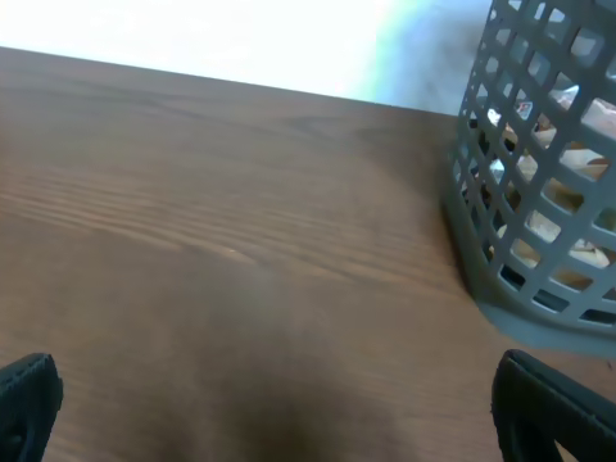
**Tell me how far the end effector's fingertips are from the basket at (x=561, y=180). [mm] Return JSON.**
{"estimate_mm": 211}

